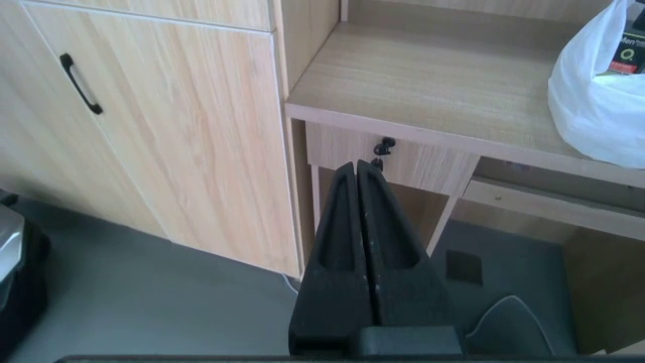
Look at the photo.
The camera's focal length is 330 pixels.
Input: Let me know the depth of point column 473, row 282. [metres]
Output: ~1.047m.
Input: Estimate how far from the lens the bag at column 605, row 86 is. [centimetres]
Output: ~40.2cm.
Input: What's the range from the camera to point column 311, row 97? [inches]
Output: ~21.0in.
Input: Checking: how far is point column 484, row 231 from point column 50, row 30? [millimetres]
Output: ~1267mm.
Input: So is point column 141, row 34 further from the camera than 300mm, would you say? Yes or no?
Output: Yes.
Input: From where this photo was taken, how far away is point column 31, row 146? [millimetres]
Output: ~833mm.
